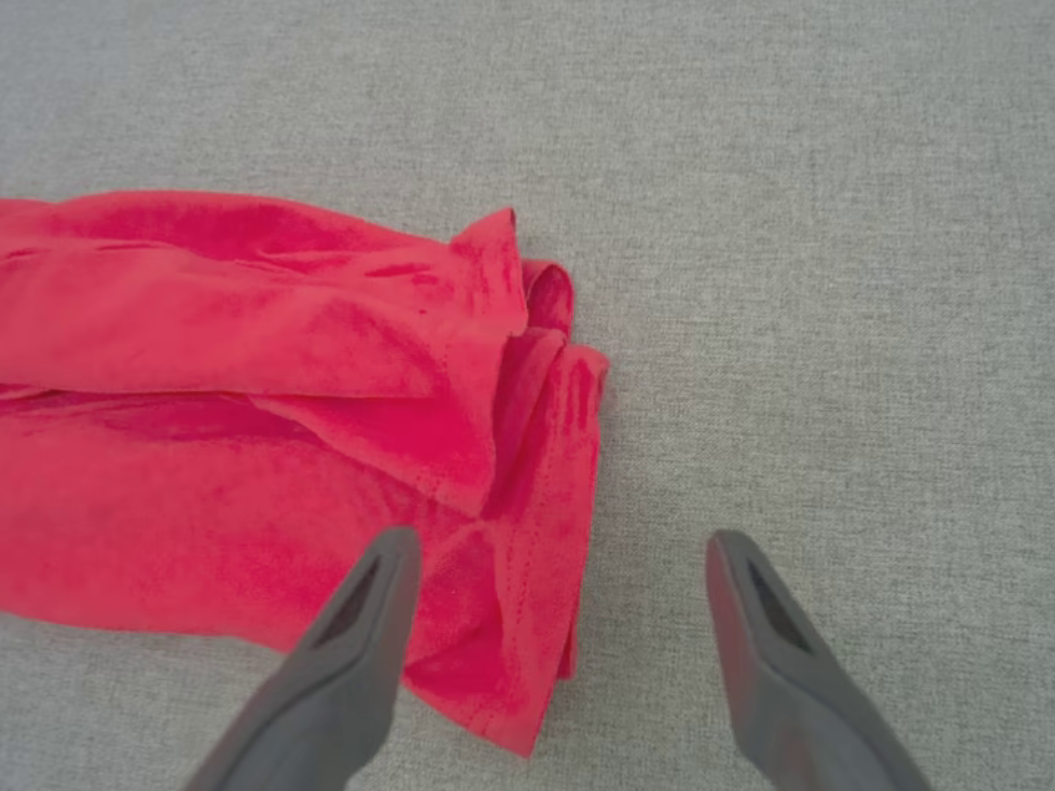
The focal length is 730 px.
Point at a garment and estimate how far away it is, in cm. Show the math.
Pixel: (84, 410)
Endpoints: (73, 623), (119, 193)
Apparent size = sqrt((119 - 73)^2 + (623 - 193)^2) = 432 px
Physical size: about 13.5 cm
Distance from the camera = focal length * physical size / apparent size = 730 * 13.5 / 432 = 22.8 cm
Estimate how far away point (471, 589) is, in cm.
17.7
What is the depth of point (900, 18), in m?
0.24
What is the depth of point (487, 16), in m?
0.27
